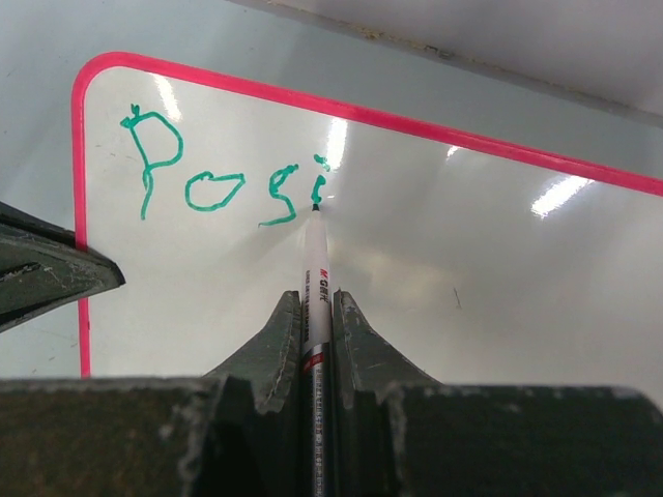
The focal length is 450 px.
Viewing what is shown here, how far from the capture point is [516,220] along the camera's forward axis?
181mm

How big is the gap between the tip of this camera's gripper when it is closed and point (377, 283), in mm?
59

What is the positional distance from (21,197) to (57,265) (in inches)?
10.22

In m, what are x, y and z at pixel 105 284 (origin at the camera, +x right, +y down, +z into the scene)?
(-0.114, 0.018, 0.221)

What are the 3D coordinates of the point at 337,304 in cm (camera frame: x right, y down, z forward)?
(0.2, 1.6, 12.5)

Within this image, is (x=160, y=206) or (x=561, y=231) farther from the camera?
(x=160, y=206)

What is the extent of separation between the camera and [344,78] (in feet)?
1.582

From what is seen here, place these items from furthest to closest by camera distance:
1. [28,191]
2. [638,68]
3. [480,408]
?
[638,68]
[28,191]
[480,408]

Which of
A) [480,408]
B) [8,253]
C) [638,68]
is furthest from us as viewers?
[638,68]

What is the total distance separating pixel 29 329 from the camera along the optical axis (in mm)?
364

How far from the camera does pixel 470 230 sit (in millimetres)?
186

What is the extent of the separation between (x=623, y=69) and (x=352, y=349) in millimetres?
514

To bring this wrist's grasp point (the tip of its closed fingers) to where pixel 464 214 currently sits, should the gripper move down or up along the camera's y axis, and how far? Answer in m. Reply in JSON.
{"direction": "up", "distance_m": 0.032}

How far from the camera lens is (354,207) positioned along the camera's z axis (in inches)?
7.49

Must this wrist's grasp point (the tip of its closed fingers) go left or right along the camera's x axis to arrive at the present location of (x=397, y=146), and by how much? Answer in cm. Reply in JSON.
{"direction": "right", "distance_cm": 3.0}

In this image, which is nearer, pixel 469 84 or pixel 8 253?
pixel 8 253

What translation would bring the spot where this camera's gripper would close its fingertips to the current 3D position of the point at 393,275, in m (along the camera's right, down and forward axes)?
(0.031, -0.006, 0.051)

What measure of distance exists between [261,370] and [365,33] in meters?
0.510

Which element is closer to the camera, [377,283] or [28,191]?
[377,283]

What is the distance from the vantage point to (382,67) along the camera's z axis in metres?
0.492

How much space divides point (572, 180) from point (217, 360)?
0.614ft

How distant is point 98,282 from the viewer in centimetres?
21.9

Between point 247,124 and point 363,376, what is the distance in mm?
134

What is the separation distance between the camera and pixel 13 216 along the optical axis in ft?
0.684

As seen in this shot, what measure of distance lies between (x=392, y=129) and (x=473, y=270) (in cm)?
7.0

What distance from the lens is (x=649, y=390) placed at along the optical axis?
7.97 inches

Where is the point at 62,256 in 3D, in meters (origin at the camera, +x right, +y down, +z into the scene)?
(-0.128, 0.004, 0.207)
